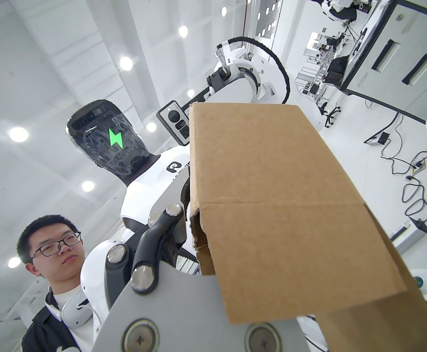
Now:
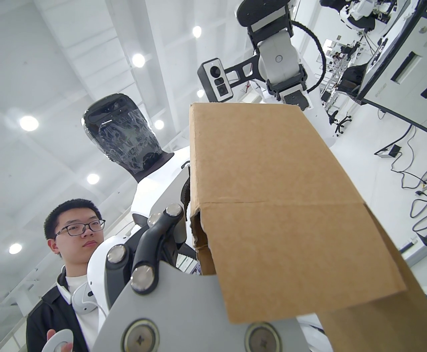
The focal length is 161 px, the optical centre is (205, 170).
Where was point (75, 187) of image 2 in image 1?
[71, 195]
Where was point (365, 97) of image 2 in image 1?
[347, 87]
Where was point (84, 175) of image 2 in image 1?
[78, 183]
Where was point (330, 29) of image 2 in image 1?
[315, 22]
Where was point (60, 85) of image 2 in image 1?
[48, 93]
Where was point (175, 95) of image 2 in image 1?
[166, 97]
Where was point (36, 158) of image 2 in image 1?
[28, 169]
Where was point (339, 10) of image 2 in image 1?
[320, 3]
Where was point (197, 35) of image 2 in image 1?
[183, 35]
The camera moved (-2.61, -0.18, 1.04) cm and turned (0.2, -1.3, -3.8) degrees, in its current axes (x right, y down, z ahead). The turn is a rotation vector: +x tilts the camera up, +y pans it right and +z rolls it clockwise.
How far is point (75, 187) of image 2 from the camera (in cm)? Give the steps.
In image 1: (71, 195)
Lens distortion: small
Corrected for the turn = (71, 195) rotated by (-0.2, 1.3, 3.8) degrees = (76, 186)
Disparity in x = 76 − 75 = 1 px, too small to triangulate
Estimated depth ≈ 343.7 cm
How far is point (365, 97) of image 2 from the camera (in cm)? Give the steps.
In image 1: (347, 87)
Lens distortion: too large to triangulate
Estimated depth ≈ 64.4 cm
